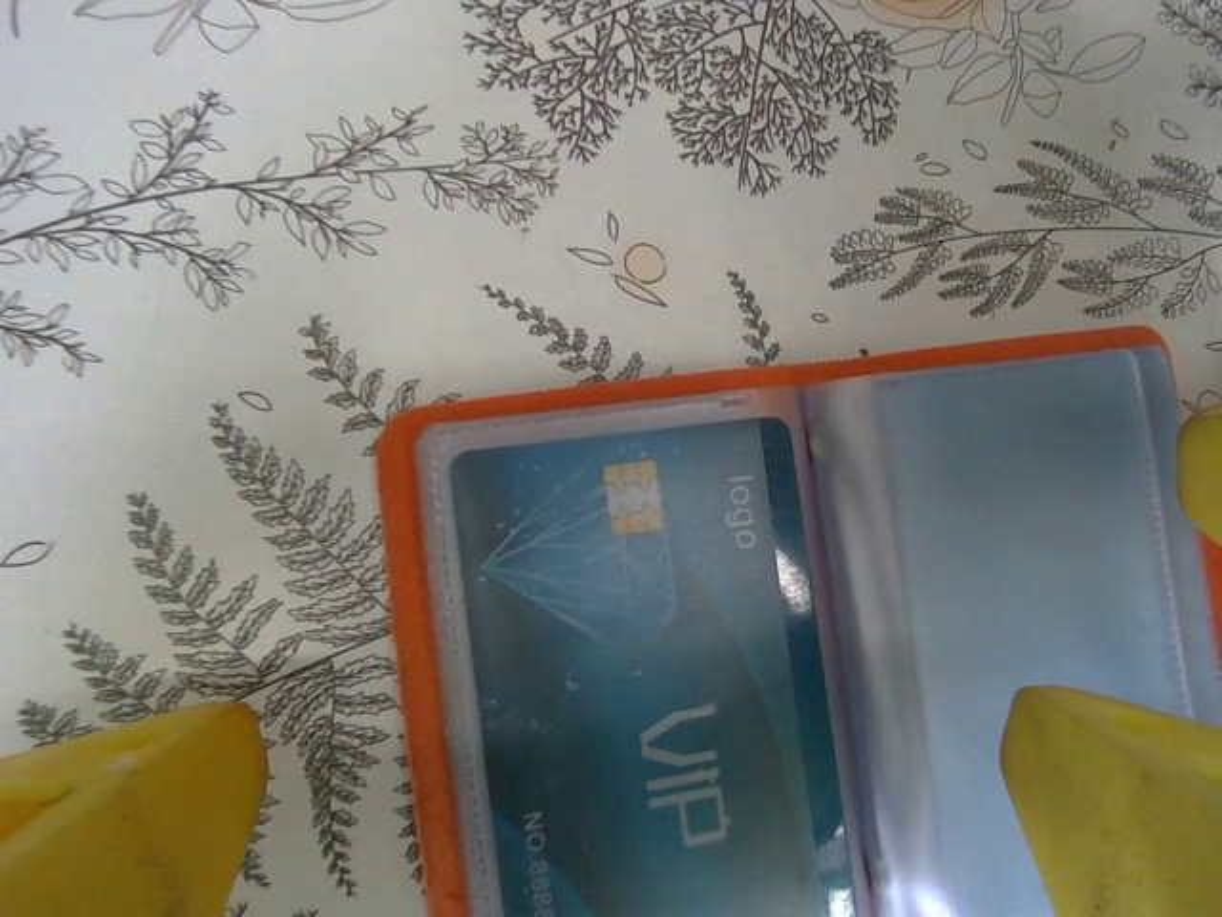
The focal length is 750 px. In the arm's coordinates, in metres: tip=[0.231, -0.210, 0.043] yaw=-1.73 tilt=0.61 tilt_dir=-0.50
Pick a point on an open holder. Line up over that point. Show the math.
Open holder: at (1012, 537)
Going straight down, the gripper lands at: (603, 702)
Offset right in the image ~ 0.070 m
Offset up in the image ~ 0.023 m
Image right, in the arm's axes = (cos(yaw), sin(yaw)) = (cos(-1.73), sin(-1.73)) = (-0.159, -0.987)
Image up, in the arm's axes = (-sin(yaw), cos(yaw)) = (0.987, -0.159)
Move = offset right * image right + offset up * image up = 0.070 * (-0.159, -0.987) + 0.023 * (0.987, -0.159) = (0.012, -0.073) m
Goal = tip + move = (0.231, -0.210) + (0.012, -0.073) = (0.243, -0.283) m
Length of the move = sqrt(0.012**2 + (-0.073)**2) = 0.074 m
Lined up already (within 0.02 m)? 0.074 >= 0.02, so no
